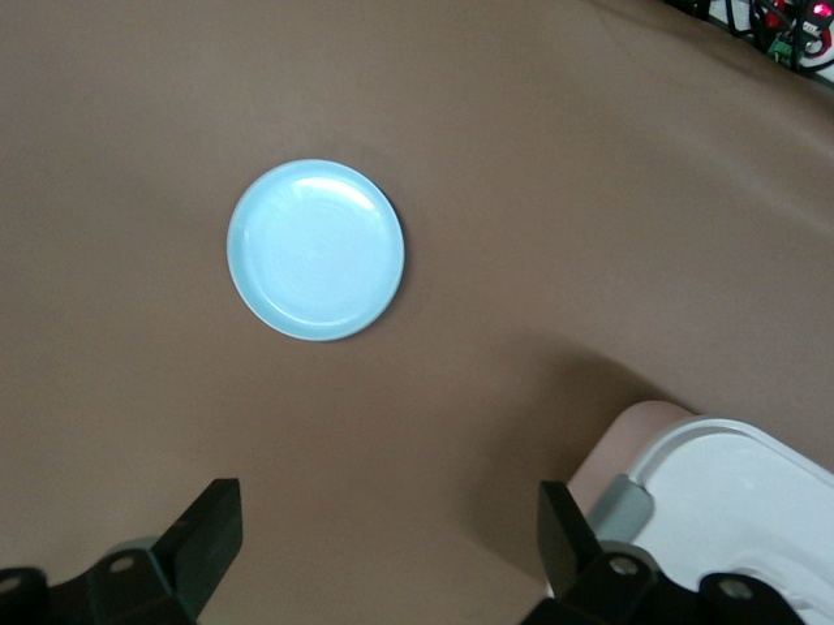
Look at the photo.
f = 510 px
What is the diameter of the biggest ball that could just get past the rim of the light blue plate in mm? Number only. 172
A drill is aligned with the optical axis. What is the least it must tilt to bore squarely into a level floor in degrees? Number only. 8
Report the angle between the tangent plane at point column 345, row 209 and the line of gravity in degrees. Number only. 85
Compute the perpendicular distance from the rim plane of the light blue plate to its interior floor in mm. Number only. 10
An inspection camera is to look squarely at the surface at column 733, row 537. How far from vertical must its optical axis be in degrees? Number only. 2
